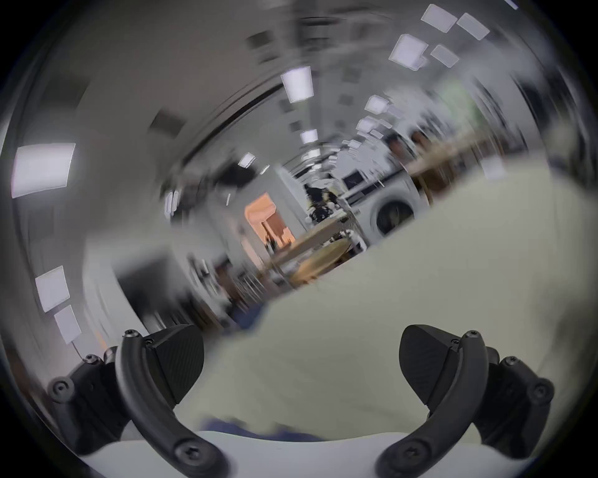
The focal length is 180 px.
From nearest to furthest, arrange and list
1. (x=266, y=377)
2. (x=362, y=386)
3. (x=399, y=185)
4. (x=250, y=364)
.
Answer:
(x=362, y=386) → (x=266, y=377) → (x=250, y=364) → (x=399, y=185)

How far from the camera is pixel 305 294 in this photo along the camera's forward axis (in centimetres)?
94.8

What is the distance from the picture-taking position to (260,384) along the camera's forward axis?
472 mm

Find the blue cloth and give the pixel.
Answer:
[232,429]

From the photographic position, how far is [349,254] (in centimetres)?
155.0

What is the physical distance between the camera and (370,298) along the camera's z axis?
49.4cm

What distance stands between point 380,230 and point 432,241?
2.999 feet

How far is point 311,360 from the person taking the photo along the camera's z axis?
0.434m

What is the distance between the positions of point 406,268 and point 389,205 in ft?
3.219

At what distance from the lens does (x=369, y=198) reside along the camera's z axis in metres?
1.281

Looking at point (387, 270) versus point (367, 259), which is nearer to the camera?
point (387, 270)

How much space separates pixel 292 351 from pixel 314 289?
412 millimetres

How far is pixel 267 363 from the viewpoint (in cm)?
57.5

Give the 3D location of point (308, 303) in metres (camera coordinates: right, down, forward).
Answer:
(0.042, 0.306, 0.808)

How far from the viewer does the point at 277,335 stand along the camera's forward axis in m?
0.731

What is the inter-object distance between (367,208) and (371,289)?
0.920 meters

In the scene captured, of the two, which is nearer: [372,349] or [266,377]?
[372,349]

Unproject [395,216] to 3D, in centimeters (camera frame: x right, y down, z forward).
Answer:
(78.2, -18.7, 131.0)
